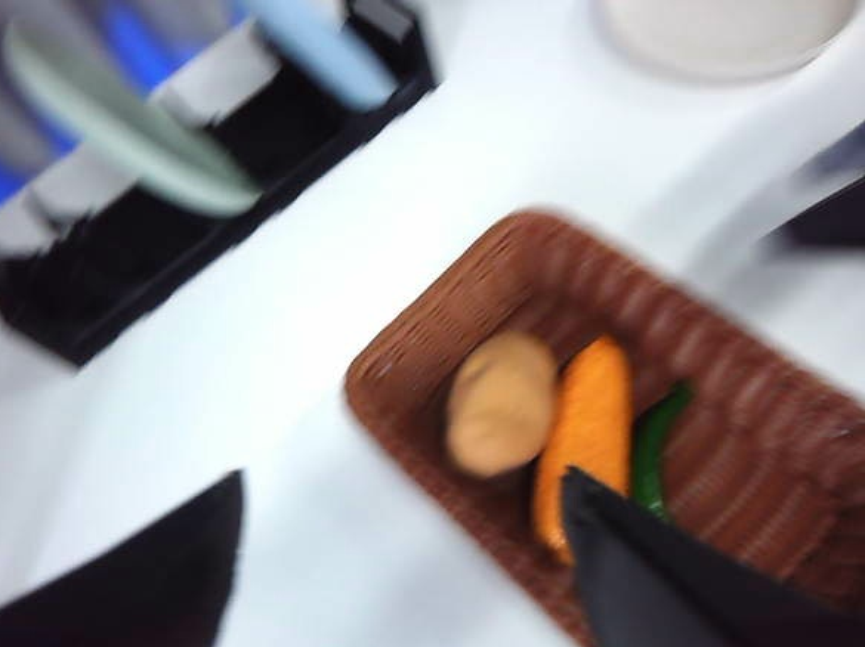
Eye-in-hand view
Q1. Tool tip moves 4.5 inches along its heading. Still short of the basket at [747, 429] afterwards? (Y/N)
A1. Y

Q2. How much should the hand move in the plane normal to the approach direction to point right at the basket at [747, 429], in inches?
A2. Move 8.1 inches to the right and 4.4 inches down.

